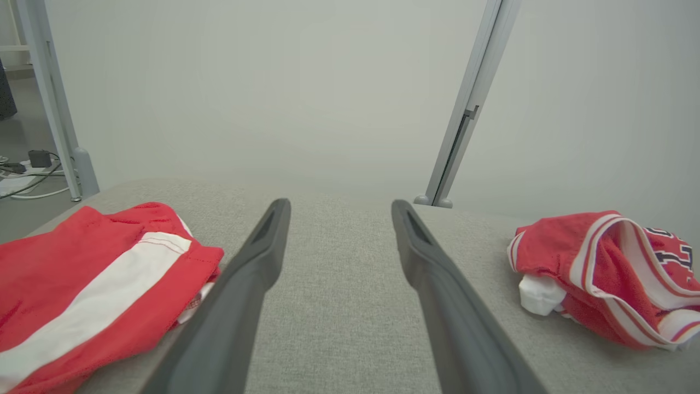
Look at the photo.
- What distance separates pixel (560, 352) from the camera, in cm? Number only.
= 22.4
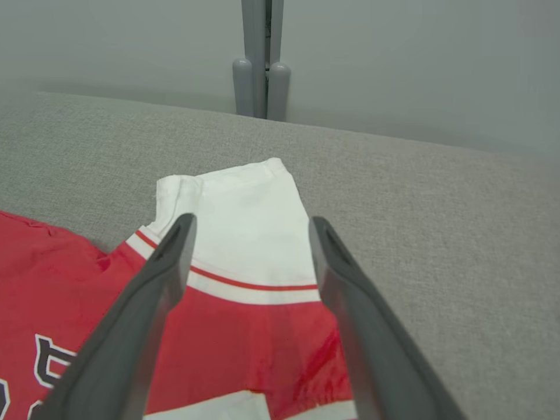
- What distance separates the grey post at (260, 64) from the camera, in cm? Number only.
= 51.8
